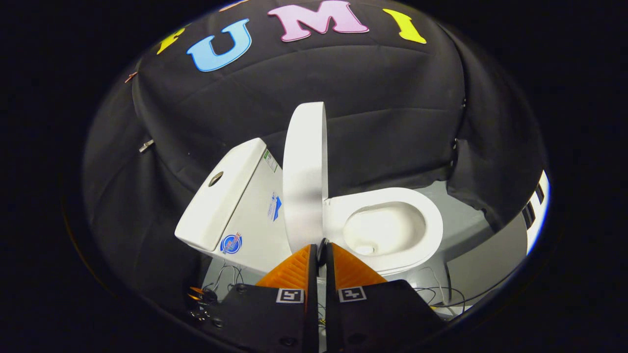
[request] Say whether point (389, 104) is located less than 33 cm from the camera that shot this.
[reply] No.
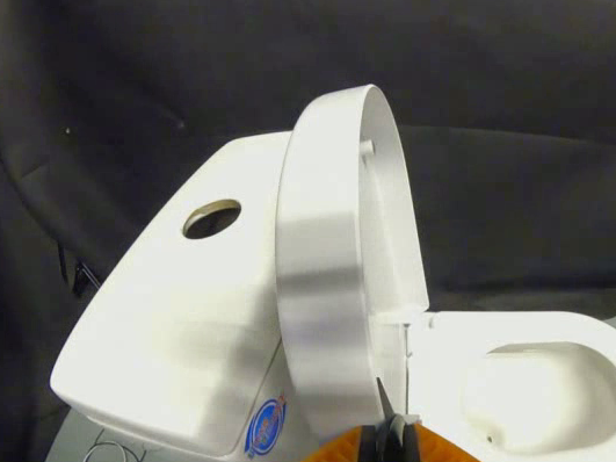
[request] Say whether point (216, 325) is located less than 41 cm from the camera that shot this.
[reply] Yes.
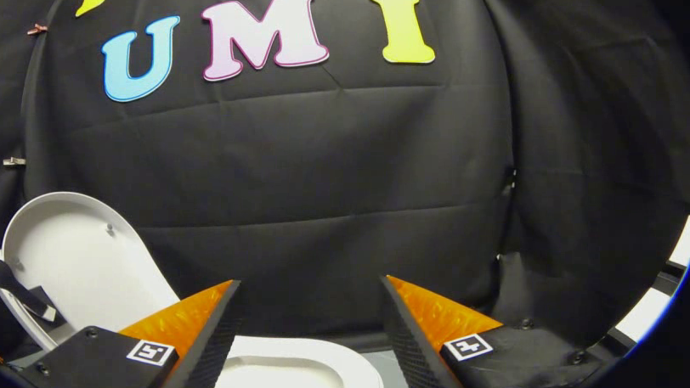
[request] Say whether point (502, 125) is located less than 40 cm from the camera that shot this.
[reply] No.
